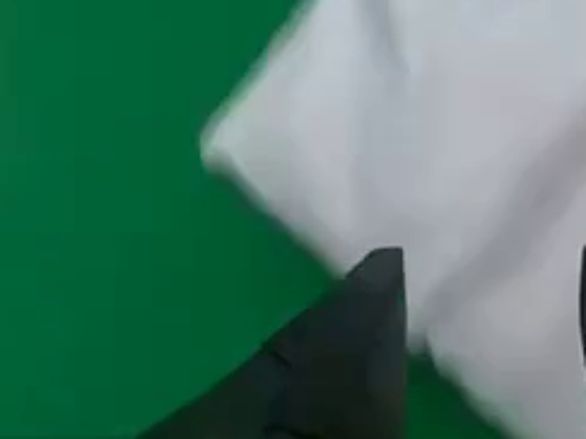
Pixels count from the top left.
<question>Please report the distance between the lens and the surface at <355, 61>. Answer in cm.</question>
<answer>Roughly 16.7 cm from the viewpoint.</answer>
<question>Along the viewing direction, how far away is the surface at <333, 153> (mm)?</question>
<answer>165 mm, roughly.</answer>
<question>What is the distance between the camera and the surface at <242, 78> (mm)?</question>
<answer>Approximately 193 mm.</answer>
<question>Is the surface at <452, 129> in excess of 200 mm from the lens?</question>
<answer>No.</answer>
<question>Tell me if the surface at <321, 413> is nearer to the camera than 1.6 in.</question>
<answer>No.</answer>
